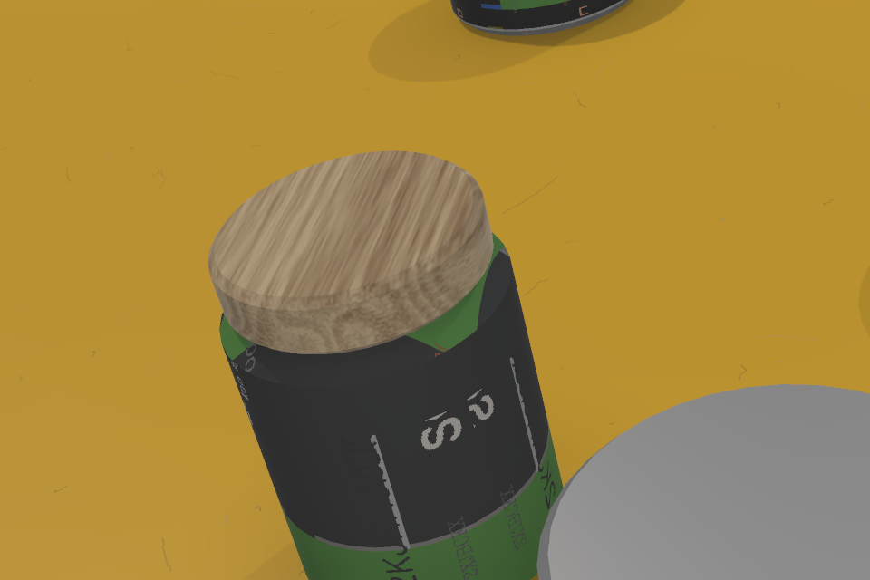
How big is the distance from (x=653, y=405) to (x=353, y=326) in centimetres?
12.9

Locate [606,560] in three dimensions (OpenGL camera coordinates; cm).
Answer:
(2.5, -3.9, -22.5)

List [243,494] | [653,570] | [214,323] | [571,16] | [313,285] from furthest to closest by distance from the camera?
[571,16] > [214,323] > [243,494] > [313,285] > [653,570]

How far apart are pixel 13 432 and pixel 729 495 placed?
30.4 cm

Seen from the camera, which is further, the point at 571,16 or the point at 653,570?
the point at 571,16

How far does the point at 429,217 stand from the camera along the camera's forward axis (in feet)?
1.098

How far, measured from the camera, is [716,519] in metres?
0.227

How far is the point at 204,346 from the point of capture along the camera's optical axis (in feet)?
1.627

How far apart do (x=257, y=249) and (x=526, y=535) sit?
0.092 m

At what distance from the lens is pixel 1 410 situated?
1.610 ft

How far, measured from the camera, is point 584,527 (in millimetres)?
232

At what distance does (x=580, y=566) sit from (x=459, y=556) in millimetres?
132

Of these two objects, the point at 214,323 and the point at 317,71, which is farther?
the point at 317,71

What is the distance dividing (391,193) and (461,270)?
1.20 inches

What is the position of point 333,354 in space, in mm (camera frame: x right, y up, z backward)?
(-21, -14, -327)

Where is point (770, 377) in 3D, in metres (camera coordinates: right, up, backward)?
(0.091, -0.024, -0.421)

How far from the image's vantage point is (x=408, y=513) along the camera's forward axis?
345mm

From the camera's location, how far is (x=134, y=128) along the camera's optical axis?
0.645 m

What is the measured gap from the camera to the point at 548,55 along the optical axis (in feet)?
2.020

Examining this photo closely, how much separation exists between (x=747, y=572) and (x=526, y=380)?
5.53 inches

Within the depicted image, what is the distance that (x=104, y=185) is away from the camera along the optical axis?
1.992ft

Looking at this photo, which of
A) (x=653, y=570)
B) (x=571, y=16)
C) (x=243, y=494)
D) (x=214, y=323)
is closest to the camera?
(x=653, y=570)

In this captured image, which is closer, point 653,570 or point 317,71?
point 653,570
